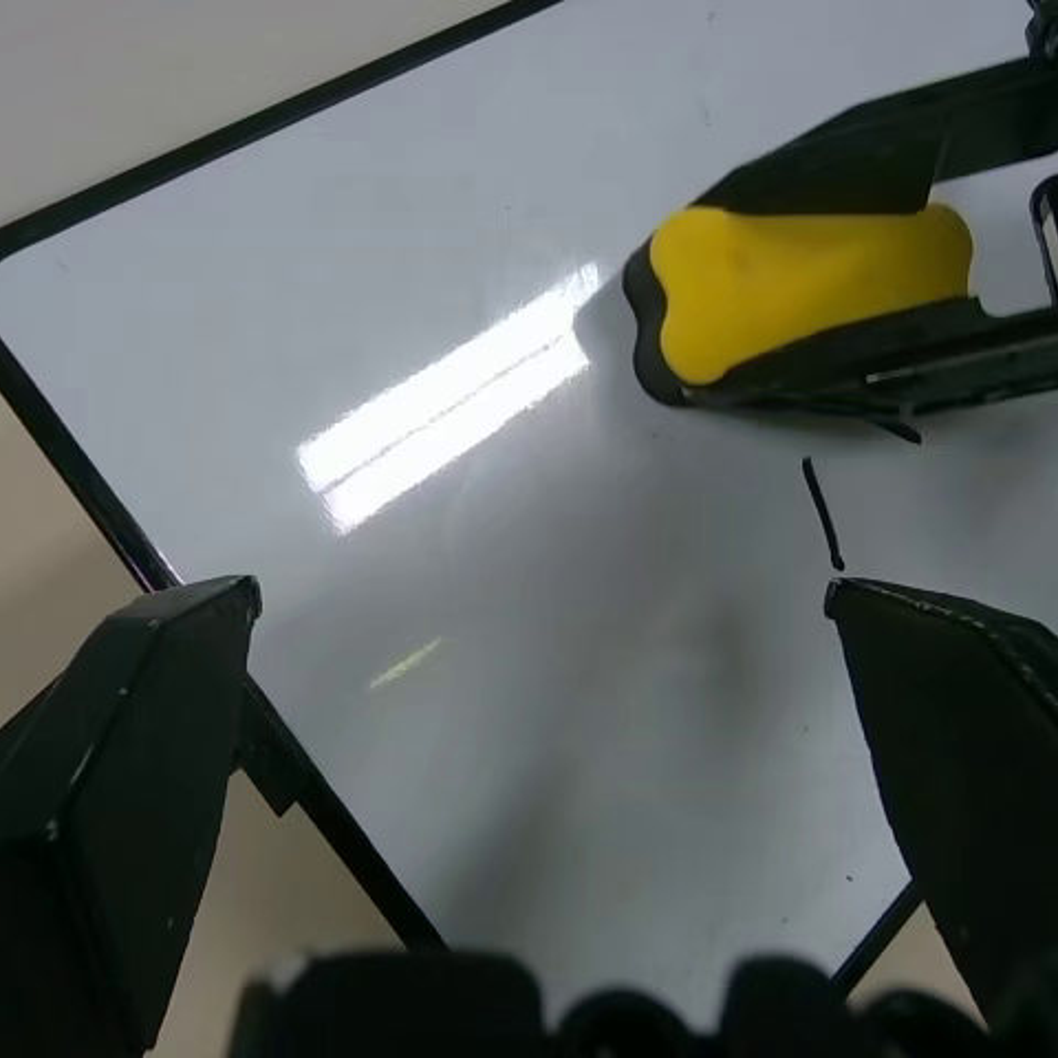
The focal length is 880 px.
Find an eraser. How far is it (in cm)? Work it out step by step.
Pixel: (807, 287)
Opposite edges: (637, 323), (944, 206)
Size in pixels = √((944 - 637)² + (323 - 206)²) = 329 px
Actual size ≈ 6.2 cm
Distance = focal length × actual size / size in pixels = 880 × 6.2 / 329 = 16.6 cm
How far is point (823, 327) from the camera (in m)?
0.151
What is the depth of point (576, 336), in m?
0.159
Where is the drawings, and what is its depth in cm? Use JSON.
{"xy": [825, 512], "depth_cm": 15.9}
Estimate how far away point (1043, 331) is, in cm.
14.0
